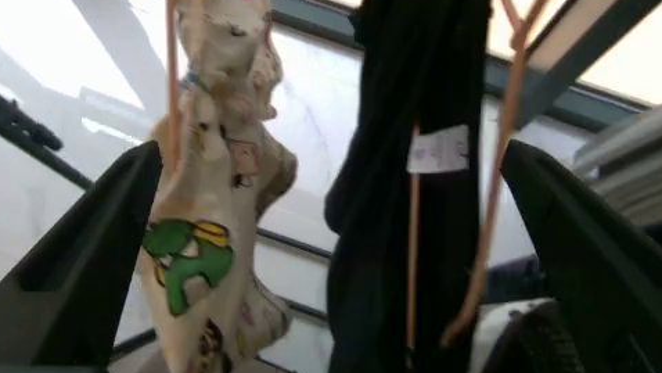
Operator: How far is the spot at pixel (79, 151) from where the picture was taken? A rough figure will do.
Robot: Depth: 1008 millimeters.
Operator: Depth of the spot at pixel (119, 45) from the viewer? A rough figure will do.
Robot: Its depth is about 1057 millimeters.
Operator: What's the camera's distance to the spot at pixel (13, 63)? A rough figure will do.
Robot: 1029 millimeters, roughly.
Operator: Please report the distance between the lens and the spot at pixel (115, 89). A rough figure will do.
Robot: Estimated at 1037 millimeters.
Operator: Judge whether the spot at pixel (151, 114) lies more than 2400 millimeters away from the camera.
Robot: Nope.
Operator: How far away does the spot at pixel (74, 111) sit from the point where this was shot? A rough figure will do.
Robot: Looks like 1020 millimeters.
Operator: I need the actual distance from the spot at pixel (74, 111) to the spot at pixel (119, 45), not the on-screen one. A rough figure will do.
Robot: Straight line: 198 millimeters.
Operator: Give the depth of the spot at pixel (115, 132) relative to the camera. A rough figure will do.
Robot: Maybe 1024 millimeters.
